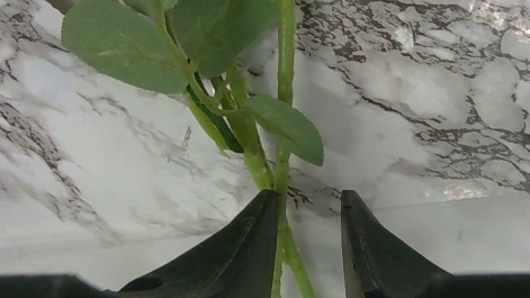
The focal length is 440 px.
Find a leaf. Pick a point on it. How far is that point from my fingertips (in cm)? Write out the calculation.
Where the fingertips would meet: at (307, 199), depth ≈ 14.9 cm
Leaf: at (106, 34), depth ≈ 12.0 cm
Ahead = object depth - fingertip depth = 12.0 - 14.9 = -2.9 cm
Right of the fingertips ≈ -5.4 cm
Down from the fingertips ≈ -4.9 cm
Total distance = √(ahead² + right² + down²) = √((-2.9)² + (-5.4)² + (-4.9)²) = 7.8 cm
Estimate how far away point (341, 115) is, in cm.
15.5
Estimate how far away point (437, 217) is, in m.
0.164
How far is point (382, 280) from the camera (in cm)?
7.4
